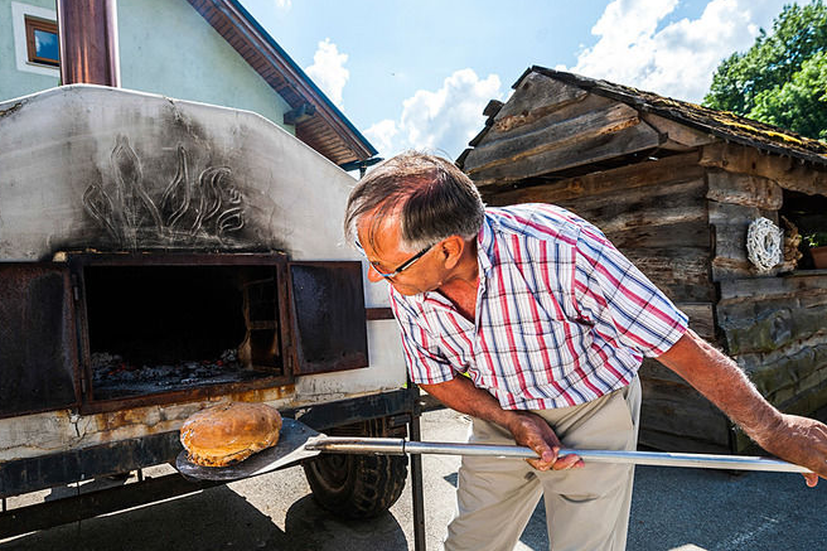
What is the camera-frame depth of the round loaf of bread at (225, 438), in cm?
164.8
